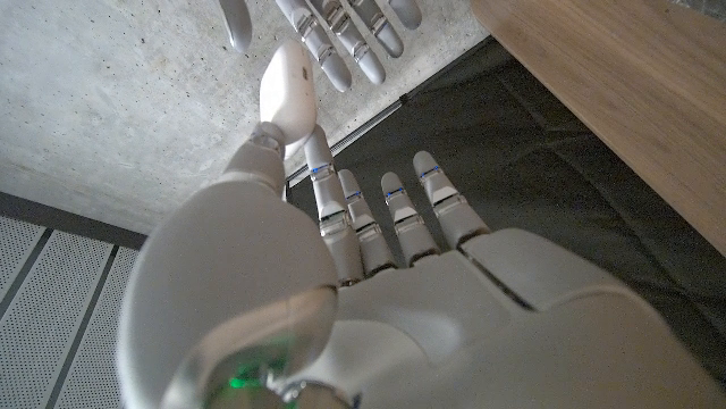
Say the depth of the spot at pixel 579,250. Report lengths in mm. Roughly is fine. Answer in a sentence. In this image, the depth of the spot at pixel 579,250 is roughly 411 millimeters.
Say whether the spot at pixel 335,209 is located less than 300 millimeters from the camera that shot this. yep
What's the distance from my viewpoint to the spot at pixel 69,356 in mm? Roughly is fine. Answer in a sentence. The spot at pixel 69,356 lies at roughly 873 millimeters from the camera.
Guess how far the spot at pixel 646,77 is from the lens. Report lengths in mm. Roughly is fine. Answer in a sentence. The z-distance from the camera to the spot at pixel 646,77 is 290 millimeters.
Checking: how far is the spot at pixel 608,248 from my camera right now in mm? Roughly is fine. Answer in a sentence. The spot at pixel 608,248 has a depth from the camera of 390 millimeters.
What is the distance between the camera and the spot at pixel 117,280 in mm? Roughly is fine. Answer in a sentence. The estimated depth of the spot at pixel 117,280 from the camera is 1052 millimeters.
Roughly how far is the spot at pixel 608,248 from the spot at pixel 335,209 in the actual scene in mm? Roughly is fine. Answer in a sentence. Taking depth into account, the spot at pixel 608,248 and the spot at pixel 335,209 are 475 millimeters apart.
